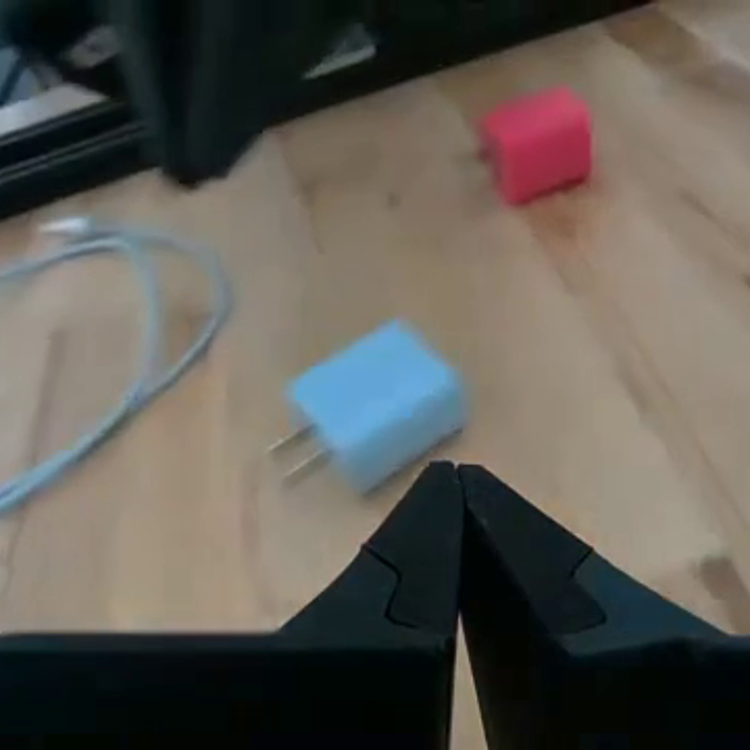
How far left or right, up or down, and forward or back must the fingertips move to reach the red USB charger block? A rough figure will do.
right by 0.05 meters, up by 0.06 meters and forward by 0.21 meters
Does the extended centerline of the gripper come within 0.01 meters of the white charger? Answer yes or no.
no
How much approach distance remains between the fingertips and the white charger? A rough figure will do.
0.10 meters
